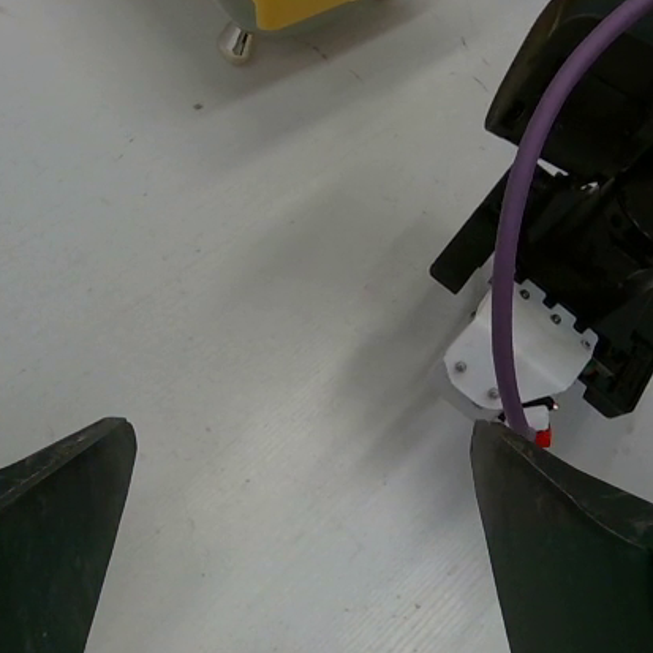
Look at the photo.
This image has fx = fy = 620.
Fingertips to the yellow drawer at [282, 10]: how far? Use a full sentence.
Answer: The distance from the fingertips to the yellow drawer at [282, 10] is 30.0 centimeters.
